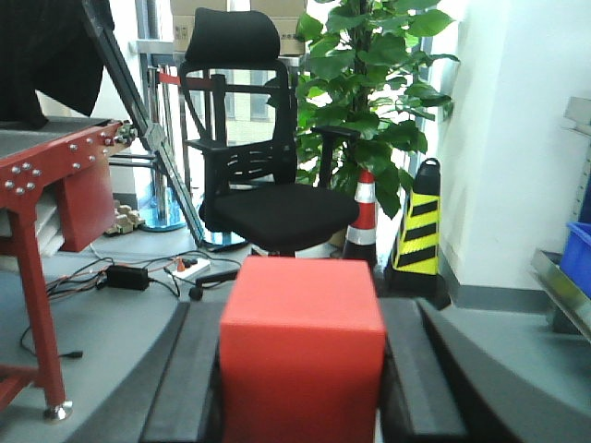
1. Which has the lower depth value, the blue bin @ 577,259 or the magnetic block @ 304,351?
magnetic block
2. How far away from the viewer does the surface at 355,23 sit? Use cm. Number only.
184.6
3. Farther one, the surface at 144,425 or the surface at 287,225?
surface at 287,225
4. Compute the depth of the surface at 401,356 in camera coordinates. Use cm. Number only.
8.0
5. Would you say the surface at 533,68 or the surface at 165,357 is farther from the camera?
surface at 533,68
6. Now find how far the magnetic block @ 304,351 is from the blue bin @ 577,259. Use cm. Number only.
161.9
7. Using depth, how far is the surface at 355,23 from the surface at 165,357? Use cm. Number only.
194.0
